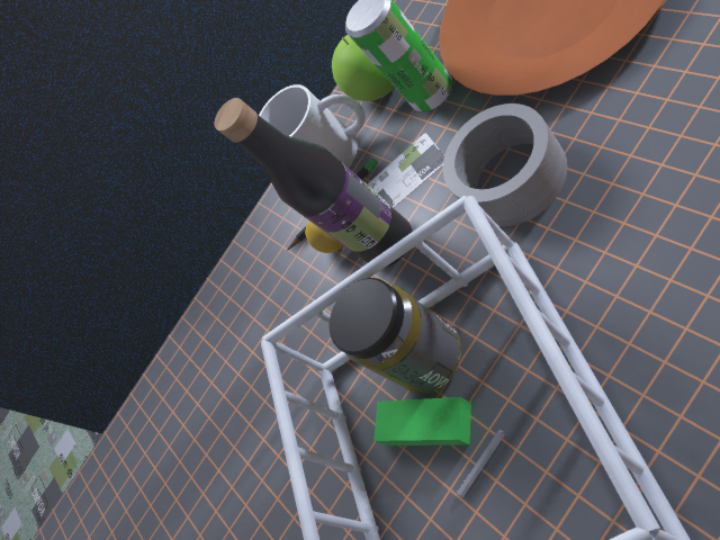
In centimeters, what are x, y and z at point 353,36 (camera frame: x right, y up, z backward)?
(-0.6, 22.4, -63.9)

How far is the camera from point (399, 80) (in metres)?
0.68

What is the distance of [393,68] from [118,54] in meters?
0.53

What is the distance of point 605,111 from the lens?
59.6 cm

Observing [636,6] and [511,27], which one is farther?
[511,27]

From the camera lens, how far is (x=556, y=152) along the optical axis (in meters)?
0.57

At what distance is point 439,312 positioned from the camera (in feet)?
2.01

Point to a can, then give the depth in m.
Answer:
(399,53), 0.654 m

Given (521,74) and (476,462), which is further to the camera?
(521,74)

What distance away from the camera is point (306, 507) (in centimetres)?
49.2

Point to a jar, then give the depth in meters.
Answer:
[395,335], 0.506 meters

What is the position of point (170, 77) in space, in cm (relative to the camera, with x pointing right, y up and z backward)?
(-30.4, 30.9, -106.5)

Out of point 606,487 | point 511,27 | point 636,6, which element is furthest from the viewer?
point 511,27

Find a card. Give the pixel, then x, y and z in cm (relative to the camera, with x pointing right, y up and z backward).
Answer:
(407, 171), at (5.1, 10.5, -70.8)

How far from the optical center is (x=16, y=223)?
100.6 cm

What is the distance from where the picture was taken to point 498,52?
697mm

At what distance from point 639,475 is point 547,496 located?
7.1 cm

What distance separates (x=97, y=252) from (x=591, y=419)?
3.010ft

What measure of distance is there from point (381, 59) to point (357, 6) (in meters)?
0.06

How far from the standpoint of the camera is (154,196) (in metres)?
1.13
